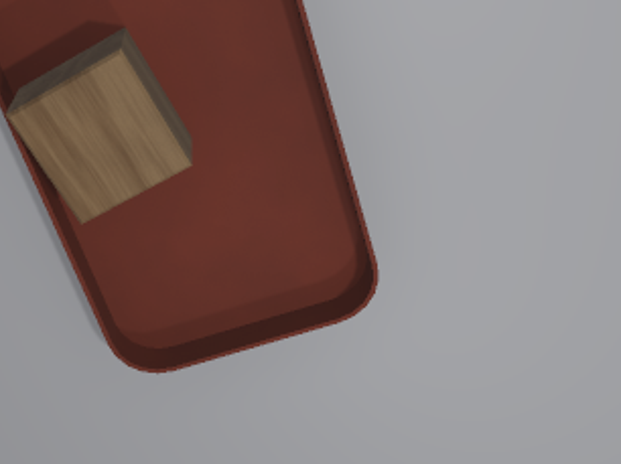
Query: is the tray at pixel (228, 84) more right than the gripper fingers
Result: yes
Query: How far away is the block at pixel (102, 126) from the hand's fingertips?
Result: 258 mm
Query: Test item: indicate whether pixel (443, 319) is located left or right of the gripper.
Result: right
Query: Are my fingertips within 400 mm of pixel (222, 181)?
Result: yes
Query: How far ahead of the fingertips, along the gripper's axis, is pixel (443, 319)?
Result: 295 mm
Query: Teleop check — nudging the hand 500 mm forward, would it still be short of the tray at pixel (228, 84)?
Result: no
